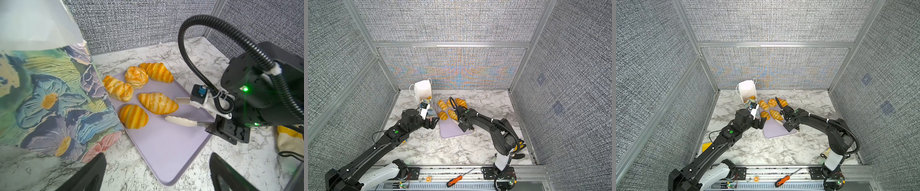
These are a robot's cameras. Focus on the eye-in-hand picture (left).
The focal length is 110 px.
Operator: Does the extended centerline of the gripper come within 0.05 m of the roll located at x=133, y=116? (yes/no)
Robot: no
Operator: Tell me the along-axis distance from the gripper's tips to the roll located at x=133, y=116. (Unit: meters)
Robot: 0.186 m
